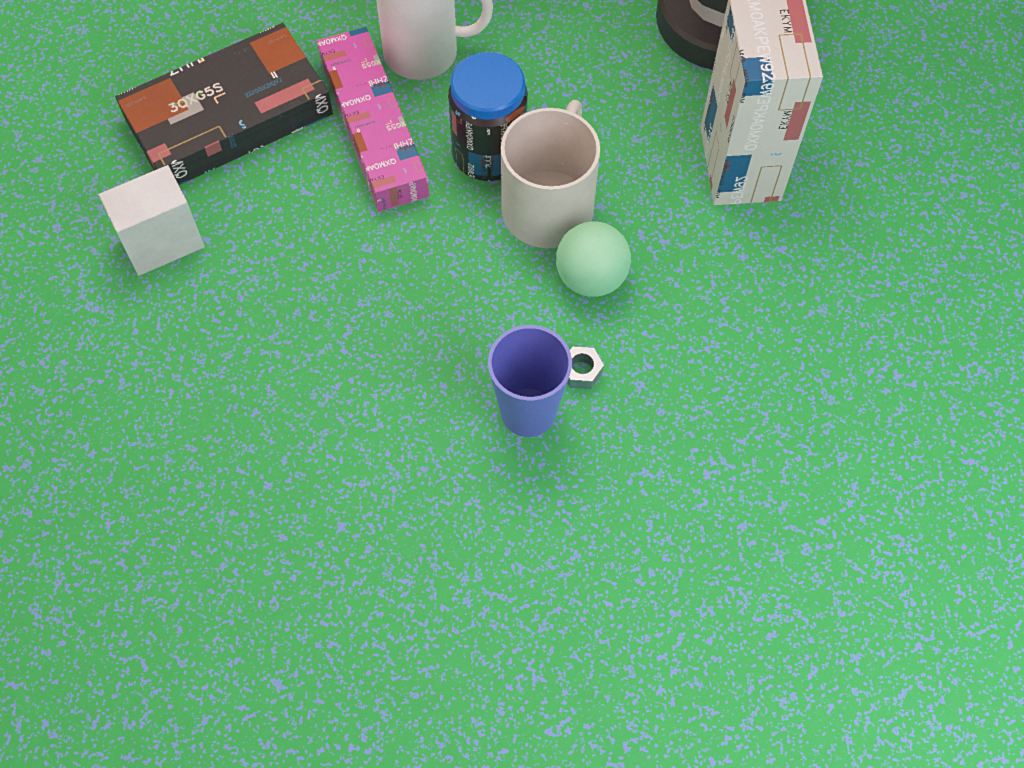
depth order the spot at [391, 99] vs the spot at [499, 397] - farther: The spot at [391, 99].
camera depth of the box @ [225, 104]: 4.0 ft.
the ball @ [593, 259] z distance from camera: 3.7 ft.
